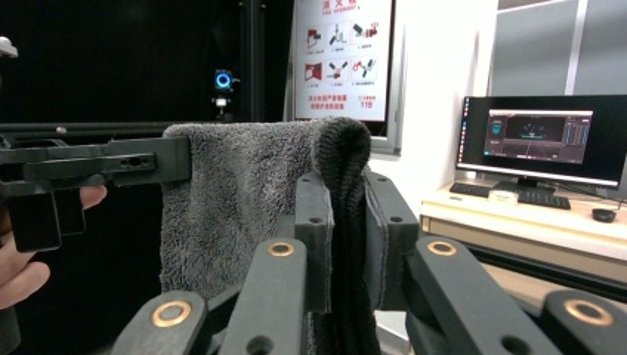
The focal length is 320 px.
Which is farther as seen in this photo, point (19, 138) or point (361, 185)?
point (19, 138)

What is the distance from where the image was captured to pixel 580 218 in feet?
3.688

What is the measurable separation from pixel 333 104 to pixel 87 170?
139.7 cm

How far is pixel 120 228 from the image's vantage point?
1275mm

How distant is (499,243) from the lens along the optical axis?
1159 mm

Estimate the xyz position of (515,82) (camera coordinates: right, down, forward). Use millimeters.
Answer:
(1022, -480, 1610)

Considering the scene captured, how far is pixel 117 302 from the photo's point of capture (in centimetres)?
131.9

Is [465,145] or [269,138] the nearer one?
[269,138]

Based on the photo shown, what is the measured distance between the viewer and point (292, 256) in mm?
67

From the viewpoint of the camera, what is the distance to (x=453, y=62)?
147.4 cm

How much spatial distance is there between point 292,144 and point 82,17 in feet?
4.053

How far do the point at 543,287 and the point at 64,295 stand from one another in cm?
171.2

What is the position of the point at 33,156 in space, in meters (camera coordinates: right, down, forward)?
(-0.123, -0.009, 0.140)

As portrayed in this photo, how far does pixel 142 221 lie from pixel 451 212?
1261 millimetres

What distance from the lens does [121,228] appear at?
4.203 feet

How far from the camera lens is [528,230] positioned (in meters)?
1.080

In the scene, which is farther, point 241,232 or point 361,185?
point 241,232

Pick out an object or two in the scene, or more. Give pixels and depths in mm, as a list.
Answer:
- folded towel (238, 200): 165 mm
